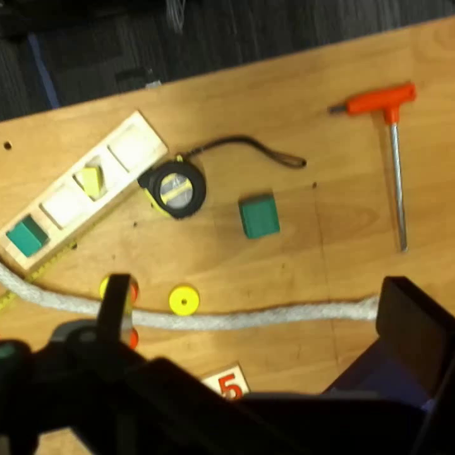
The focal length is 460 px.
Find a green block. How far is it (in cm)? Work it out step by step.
Location: (28, 236)
Edges: (16, 224), (39, 250)
Size in the image = √((39 - 16)² + (250 - 224)²) = 35 px
Actual size ≈ 3.8 cm
Distance from the camera = focal length × actual size / size in the image = 460 × 3.8 / 35 = 49.9 cm
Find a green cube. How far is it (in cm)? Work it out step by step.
Location: (259, 216)
Edges: (255, 195), (263, 236)
Size in the image = √((263 - 255)² + (236 - 195)²) = 42 px
Actual size ≈ 4.7 cm
Distance from the camera = focal length × actual size / size in the image = 460 × 4.7 / 42 = 51.5 cm
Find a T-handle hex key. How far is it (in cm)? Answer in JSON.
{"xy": [386, 100], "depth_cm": 50.0}
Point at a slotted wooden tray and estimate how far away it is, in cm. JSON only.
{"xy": [110, 164], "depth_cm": 52.1}
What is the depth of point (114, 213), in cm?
53.8
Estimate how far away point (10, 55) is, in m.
1.322
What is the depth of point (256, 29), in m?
1.352
